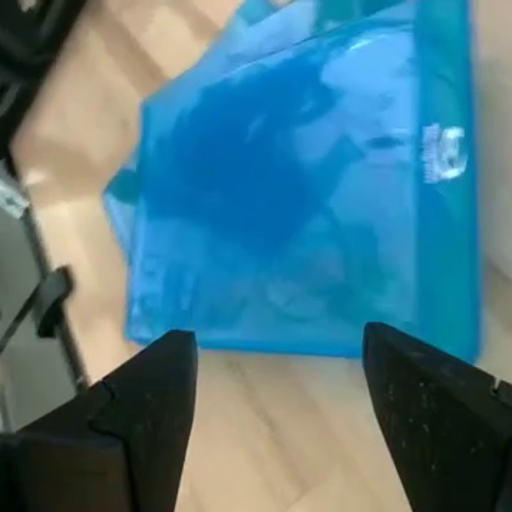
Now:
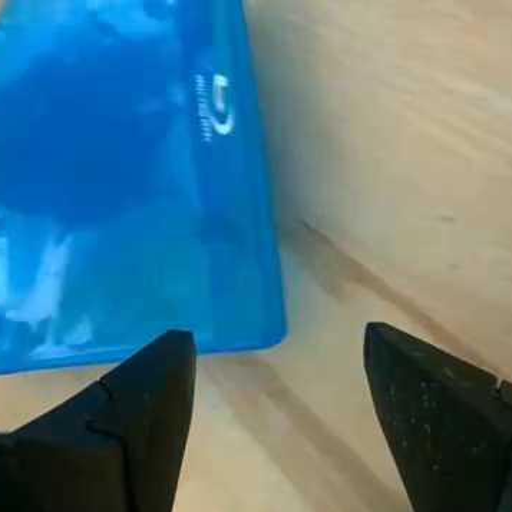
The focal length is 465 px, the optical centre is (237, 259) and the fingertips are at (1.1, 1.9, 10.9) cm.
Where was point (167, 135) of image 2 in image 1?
[390, 171]
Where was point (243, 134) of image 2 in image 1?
[467, 179]
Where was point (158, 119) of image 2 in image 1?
[383, 157]
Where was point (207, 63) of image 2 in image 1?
[440, 117]
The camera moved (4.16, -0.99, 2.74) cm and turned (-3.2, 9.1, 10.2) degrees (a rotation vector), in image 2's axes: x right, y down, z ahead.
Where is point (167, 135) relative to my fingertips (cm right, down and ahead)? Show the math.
In image 1: (390, 171)
Lens distortion: small
Without the rotation = (390, 171) rotated by (3.2, -9.1, -10.2) degrees = (294, 129)
Disparity in x = 294 - 167 = 127 px
Pixels from centre = 294 - 237 = 57 px
Depth = (focal length * move right - pixels from centre * move ahead) / disparity = (465 * 4.16 - 57 * 2.74) / 127 = (1934.4 - 156.18) / 127 = 1778.22 / 127 = 14.0 cm
Right of the camera = (x - centre x) * depth / focal length = (167 - 237) * 14.0 / 465 = -2.1 cm
Down from the camera = (y - centre y) * depth / focal length = (135 - 259) * 14.0 / 465 = -3.7 cm
From the fingertips = (right, down, depth) - fingertips = (-2.1, -3.7, 14.0) - (1.1, 1.9, 10.9) = (-3.2, -5.6, 3.1) cm
Would the fingertips close on that exact spot? no
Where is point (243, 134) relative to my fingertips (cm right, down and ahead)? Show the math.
In image 1: (467, 179)
Lens distortion: small
Without the rotation = (467, 179) rotated by (3.2, -9.1, -10.2) degrees = (365, 126)
Disparity in x = 365 - 243 = 122 px
Pixels from centre = 365 - 237 = 128 px
Depth = (focal length * move right - pixels from centre * move ahead) / disparity = (465 * 4.16 - 128 * 2.74) / 122 = (1934.4 - 350.72) / 122 = 1583.68 / 122 = 13.0 cm
Right of the camera = (x - centre x) * depth / focal length = (243 - 237) * 13.0 / 465 = 0.2 cm
Down from the camera = (y - centre y) * depth / focal length = (134 - 259) * 13.0 / 465 = -3.5 cm
From the fingertips = (right, down, depth) - fingertips = (0.2, -3.5, 13.0) - (1.1, 1.9, 10.9) = (-0.9, -5.4, 2.1) cm
Would the fingertips close on that exact spot? no
